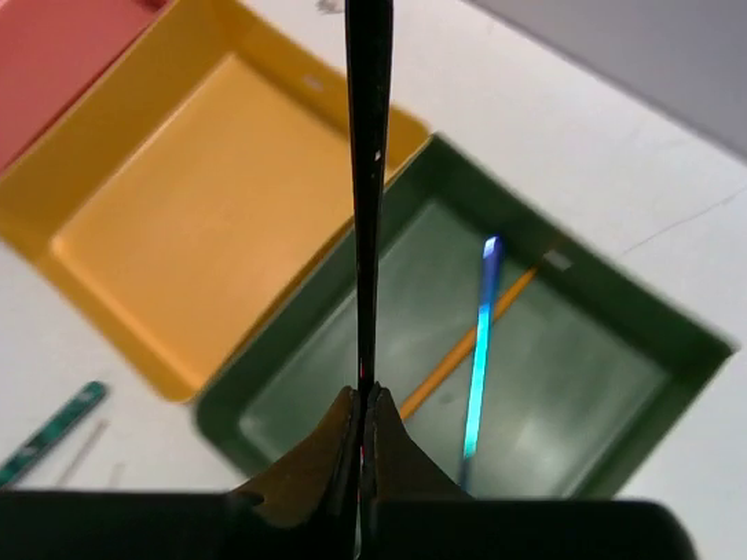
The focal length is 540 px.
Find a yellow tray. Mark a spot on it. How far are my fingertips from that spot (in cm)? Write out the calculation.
Where the fingertips would meet: at (366, 398), depth ≈ 14.9 cm
Yellow tray: at (186, 193), depth ≈ 36.2 cm
Forward = object depth − fingertip depth = 36.2 − 14.9 = 21.3 cm
Right of the fingertips ≈ -13.1 cm
Down from the fingertips ≈ -11.5 cm
Straight-line distance = √(forward² + right² + down²) = √(21.3² + (-13.1)² + (-11.5)²) = 27.5 cm
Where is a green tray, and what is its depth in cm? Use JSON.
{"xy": [596, 365], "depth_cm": 31.4}
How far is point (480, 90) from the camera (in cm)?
36.1
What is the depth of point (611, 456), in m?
0.296
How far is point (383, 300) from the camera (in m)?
0.333
